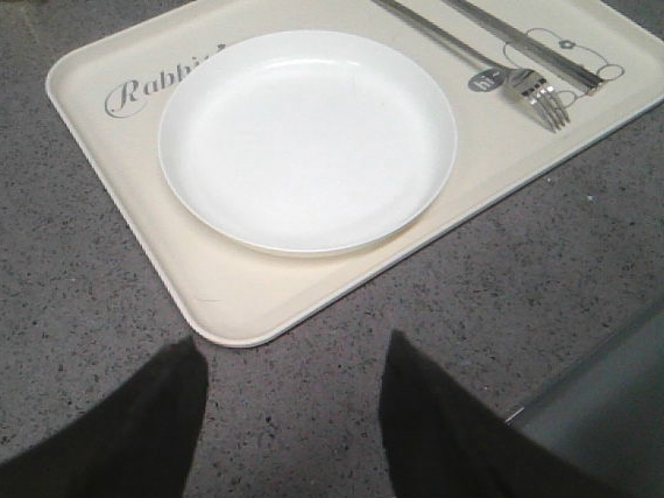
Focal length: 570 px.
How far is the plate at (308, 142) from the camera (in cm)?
34.9
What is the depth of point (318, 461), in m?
0.265
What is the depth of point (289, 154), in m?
0.364
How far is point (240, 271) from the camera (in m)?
0.321
